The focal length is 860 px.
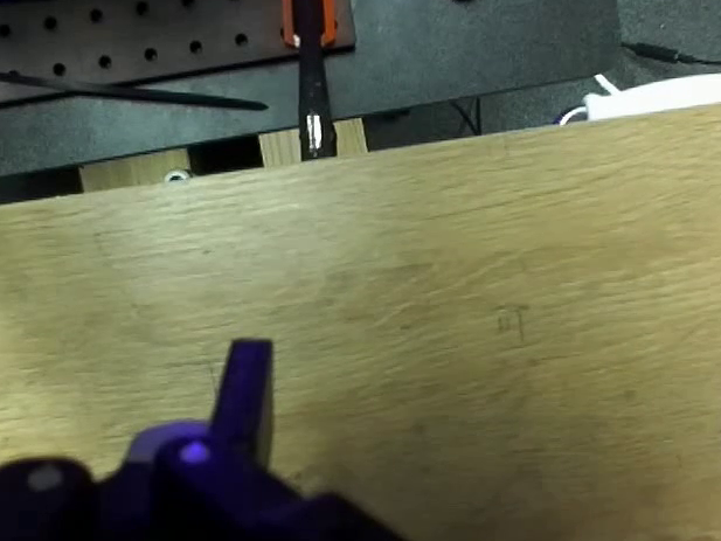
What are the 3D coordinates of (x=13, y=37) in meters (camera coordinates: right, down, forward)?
(-0.195, -0.131, 0.479)

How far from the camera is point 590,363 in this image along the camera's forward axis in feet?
1.168

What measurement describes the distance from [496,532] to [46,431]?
0.189 m

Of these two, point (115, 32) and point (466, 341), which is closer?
point (466, 341)

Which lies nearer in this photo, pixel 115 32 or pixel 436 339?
pixel 436 339

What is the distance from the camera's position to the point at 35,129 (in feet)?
1.601

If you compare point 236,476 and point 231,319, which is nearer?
point 236,476

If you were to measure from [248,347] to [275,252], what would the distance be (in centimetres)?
19.4

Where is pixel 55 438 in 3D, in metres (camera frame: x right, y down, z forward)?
(-0.123, 0.068, 0.338)

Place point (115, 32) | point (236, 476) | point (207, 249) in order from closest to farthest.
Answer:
point (236, 476), point (207, 249), point (115, 32)

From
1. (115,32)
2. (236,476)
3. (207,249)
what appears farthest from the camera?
(115,32)

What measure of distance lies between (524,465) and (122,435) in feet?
0.543

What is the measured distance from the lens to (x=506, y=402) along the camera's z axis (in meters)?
0.354

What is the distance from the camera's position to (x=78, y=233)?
0.334 m

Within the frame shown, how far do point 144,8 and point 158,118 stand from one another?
0.204 feet

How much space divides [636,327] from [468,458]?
0.087 meters

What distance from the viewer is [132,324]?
0.338 metres

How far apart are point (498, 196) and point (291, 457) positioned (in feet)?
0.442

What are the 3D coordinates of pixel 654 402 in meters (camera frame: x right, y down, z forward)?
(0.122, 0.055, 0.360)

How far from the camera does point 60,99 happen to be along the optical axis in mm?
487

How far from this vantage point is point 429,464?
0.353 m

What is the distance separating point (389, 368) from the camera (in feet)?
1.142

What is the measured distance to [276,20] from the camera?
490 millimetres
